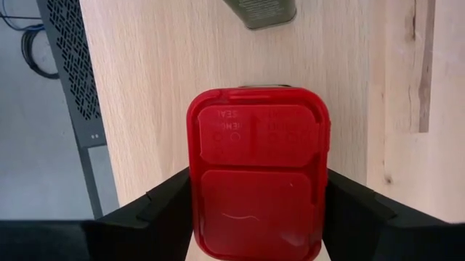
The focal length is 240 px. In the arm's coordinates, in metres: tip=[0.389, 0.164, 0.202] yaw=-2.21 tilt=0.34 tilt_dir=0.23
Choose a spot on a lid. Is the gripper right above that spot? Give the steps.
Lid: pixel (197, 196)
Going straight down, the gripper lands at: (256, 173)
Error right in the picture ≈ -0.016 m
Error up in the picture ≈ 0.000 m
Picture right, in the arm's axes = (cos(yaw), sin(yaw)) = (cos(-2.21), sin(-2.21)) = (-0.597, -0.803)
Picture up, in the arm's axes = (-sin(yaw), cos(yaw)) = (0.803, -0.597)
Move = error right × picture right + error up × picture up = -0.016 × (-0.597, -0.803) + 0.000 × (0.803, -0.597) = (0.010, 0.013) m
New position = tip + move = (0.389, 0.164) + (0.010, 0.013) = (0.399, 0.177) m
Distance to move = √(0.010² + 0.013²) = 0.016 m
Lined up (within 0.02 m)? 0.016 < 0.02, so yes
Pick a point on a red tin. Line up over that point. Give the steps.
Red tin: pixel (258, 174)
Going straight down, the gripper lands at: (256, 173)
Error right in the picture ≈ 0.006 m
Error up in the picture ≈ 0.009 m
Picture right, in the arm's axes = (cos(yaw), sin(yaw)) = (cos(-2.21), sin(-2.21)) = (-0.597, -0.803)
Picture up, in the arm's axes = (-sin(yaw), cos(yaw)) = (0.803, -0.597)
Move = error right × picture right + error up × picture up = 0.006 × (-0.597, -0.803) + 0.009 × (0.803, -0.597) = (0.004, -0.010) m
New position = tip + move = (0.389, 0.164) + (0.004, -0.010) = (0.393, 0.154) m
Distance to move = √(0.004² + (-0.010)²) = 0.011 m
Lined up to begin with (within 0.02 m)? 0.011 < 0.02, so yes
